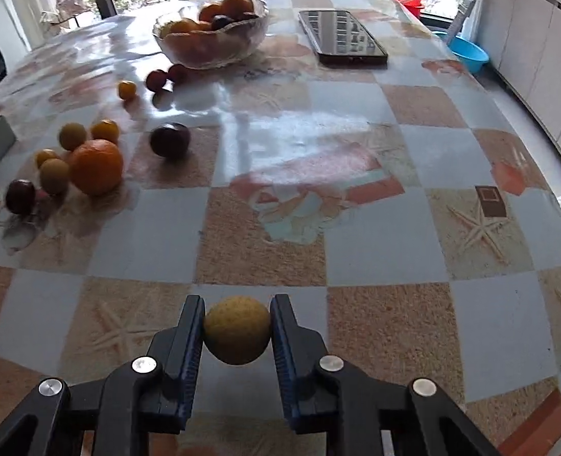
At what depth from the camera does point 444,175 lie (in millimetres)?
187

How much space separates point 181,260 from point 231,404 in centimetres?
7.8

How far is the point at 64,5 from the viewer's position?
101.6 centimetres

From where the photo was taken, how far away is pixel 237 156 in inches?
7.92

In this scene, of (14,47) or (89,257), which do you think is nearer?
(89,257)

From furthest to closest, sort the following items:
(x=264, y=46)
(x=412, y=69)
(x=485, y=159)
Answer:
(x=264, y=46) > (x=412, y=69) > (x=485, y=159)

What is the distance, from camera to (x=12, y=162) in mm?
223

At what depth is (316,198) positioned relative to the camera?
17.8cm

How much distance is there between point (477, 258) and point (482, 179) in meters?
0.065

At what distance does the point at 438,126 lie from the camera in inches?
8.53

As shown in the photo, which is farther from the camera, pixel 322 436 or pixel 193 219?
pixel 193 219

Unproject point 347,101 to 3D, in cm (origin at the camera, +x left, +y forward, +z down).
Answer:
(-5.7, 23.6, -10.1)

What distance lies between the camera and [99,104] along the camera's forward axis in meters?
0.262

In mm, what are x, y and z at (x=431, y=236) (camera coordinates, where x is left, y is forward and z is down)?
(-85, 161, 5)

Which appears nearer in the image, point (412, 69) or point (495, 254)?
point (495, 254)

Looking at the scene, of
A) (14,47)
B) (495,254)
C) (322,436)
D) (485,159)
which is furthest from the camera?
(14,47)

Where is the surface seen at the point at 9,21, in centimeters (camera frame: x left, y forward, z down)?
(159.0, 104.6, -129.8)

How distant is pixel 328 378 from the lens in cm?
7.4

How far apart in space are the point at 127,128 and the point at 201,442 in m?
0.235

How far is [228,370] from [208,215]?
87mm

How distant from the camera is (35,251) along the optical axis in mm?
162

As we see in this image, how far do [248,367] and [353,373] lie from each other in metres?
0.065

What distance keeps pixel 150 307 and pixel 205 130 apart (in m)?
0.137
